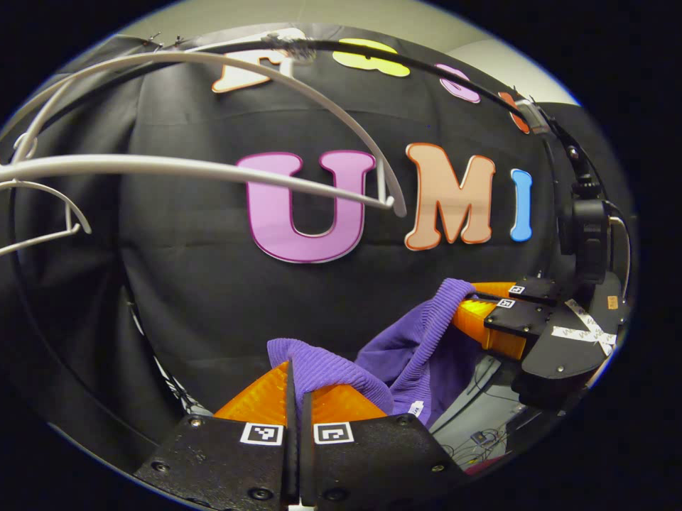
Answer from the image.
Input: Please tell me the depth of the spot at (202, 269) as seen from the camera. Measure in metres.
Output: 0.439
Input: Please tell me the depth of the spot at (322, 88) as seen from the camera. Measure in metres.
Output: 0.406
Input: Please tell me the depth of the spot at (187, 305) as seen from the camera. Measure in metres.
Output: 0.432
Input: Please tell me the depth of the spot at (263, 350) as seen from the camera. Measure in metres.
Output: 0.489
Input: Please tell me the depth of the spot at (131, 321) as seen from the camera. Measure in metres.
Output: 0.353
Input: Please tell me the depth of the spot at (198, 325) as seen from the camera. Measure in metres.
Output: 0.438
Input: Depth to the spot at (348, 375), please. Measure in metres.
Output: 0.112
